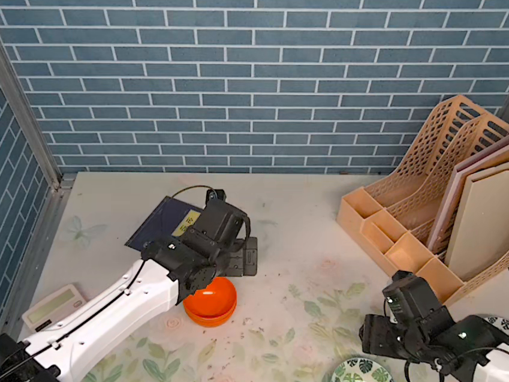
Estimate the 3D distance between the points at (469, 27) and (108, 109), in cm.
84.9
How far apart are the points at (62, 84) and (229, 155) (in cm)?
45.0
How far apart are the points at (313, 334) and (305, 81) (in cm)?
57.7
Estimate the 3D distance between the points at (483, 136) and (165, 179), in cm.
81.4
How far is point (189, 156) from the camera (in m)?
1.226
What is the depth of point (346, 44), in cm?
96.7
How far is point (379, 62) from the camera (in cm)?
100.2
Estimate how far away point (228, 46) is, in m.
0.974
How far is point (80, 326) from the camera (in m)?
0.474
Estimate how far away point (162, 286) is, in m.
0.539
